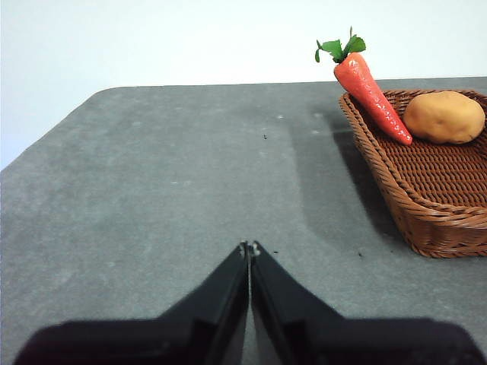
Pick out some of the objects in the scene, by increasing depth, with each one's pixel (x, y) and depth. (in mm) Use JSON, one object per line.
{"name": "brown wicker basket", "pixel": [436, 195], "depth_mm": 348}
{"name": "brown potato", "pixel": [441, 117], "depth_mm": 414}
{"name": "red carrot", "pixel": [351, 71], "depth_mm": 438}

